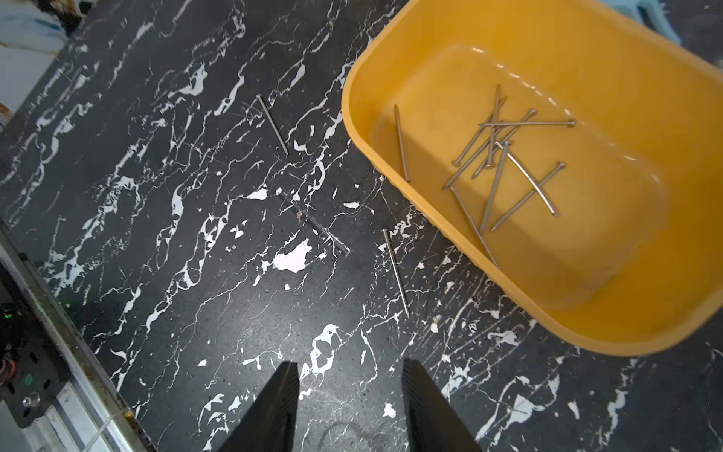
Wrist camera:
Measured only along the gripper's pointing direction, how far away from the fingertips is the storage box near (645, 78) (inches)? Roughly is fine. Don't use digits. Five inches
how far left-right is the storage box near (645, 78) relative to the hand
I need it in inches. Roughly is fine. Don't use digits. Right seven inches
